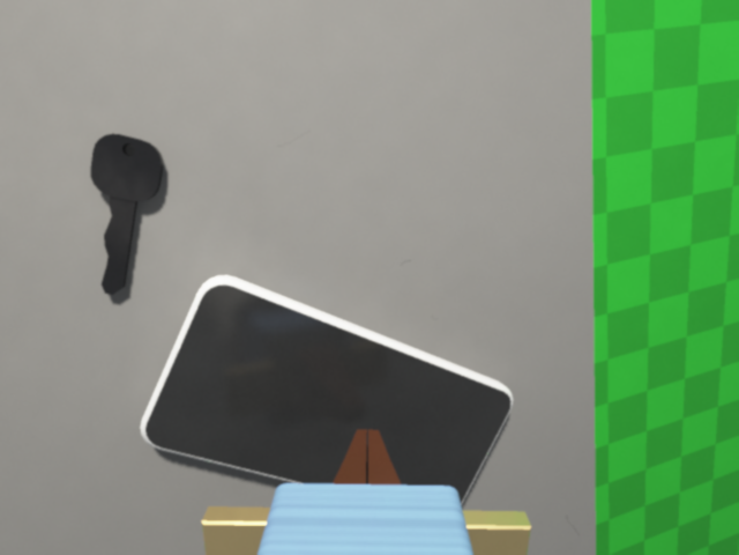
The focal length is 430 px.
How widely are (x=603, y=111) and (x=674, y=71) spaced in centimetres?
4.0

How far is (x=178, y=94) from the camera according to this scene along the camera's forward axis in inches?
5.63

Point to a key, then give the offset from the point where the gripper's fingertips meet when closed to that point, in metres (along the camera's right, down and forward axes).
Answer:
[124,194], offset (-0.081, -0.090, -0.028)

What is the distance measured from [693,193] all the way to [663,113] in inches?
1.72

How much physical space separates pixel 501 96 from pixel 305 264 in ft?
0.338

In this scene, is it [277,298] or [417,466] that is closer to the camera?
[277,298]

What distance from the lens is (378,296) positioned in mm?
177

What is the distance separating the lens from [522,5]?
6.53 inches

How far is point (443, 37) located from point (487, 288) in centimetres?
10.2

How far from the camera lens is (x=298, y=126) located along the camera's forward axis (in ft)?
0.508

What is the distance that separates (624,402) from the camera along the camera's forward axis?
22.7 cm

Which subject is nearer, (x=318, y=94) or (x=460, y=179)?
(x=318, y=94)

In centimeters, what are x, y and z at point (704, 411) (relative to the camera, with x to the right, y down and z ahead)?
(19.1, 7.6, 24.4)

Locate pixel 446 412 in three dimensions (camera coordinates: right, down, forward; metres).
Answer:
(0.034, 0.059, 0.187)

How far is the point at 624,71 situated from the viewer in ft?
0.607

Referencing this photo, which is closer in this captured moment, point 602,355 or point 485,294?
point 485,294

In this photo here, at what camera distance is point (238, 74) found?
0.480 feet

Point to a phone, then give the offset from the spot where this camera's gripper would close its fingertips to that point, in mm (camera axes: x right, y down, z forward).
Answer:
(314, 393), offset (-21, -17, -1)

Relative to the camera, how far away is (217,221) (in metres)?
0.155
